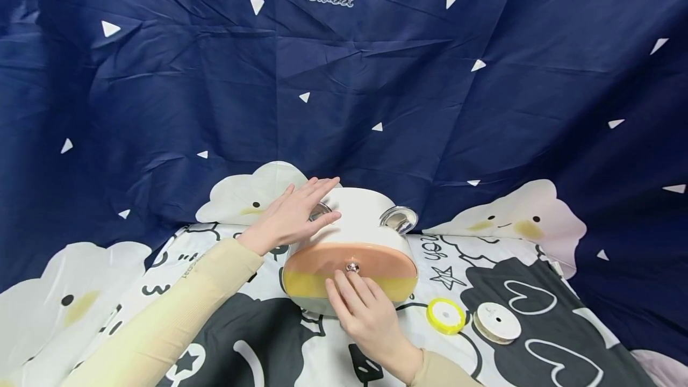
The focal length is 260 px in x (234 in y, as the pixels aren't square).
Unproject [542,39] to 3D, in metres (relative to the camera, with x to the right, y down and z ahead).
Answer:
(0.348, -0.291, 0.437)

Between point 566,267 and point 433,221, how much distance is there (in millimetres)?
329

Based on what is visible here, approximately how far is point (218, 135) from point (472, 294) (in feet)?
2.32

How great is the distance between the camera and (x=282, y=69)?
1.584 feet

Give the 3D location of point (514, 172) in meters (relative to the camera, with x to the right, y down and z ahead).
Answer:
(0.387, -0.049, 0.562)

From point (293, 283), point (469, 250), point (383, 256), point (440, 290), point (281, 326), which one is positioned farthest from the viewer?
point (469, 250)

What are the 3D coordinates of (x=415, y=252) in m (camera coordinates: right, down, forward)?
(0.213, 0.180, 0.704)

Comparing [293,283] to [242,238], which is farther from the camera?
[293,283]

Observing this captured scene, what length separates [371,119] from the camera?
1.826 ft

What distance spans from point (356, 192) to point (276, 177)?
220mm

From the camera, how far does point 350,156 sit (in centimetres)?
61.2

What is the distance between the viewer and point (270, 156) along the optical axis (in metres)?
0.60

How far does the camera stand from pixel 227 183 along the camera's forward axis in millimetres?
645

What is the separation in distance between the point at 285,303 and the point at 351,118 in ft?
1.53

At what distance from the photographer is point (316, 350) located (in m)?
0.48

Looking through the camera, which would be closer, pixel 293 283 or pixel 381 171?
pixel 293 283

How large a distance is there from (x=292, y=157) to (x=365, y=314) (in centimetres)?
40.4

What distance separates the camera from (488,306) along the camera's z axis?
544 mm

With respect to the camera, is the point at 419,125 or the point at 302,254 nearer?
the point at 302,254

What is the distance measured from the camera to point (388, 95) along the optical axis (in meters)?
0.52

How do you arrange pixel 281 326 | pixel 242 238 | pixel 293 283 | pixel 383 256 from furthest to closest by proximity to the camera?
1. pixel 281 326
2. pixel 293 283
3. pixel 383 256
4. pixel 242 238

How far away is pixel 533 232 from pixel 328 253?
65.1 cm

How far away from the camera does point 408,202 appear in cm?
66.0
